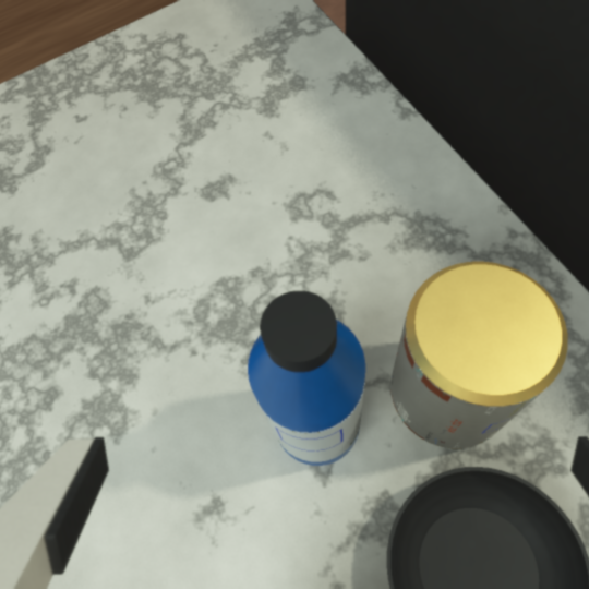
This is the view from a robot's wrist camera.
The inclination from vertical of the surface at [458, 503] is 58 deg.
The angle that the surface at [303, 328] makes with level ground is 0 deg.
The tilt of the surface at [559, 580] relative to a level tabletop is 40 deg.
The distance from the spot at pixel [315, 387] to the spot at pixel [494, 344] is 8.9 cm.
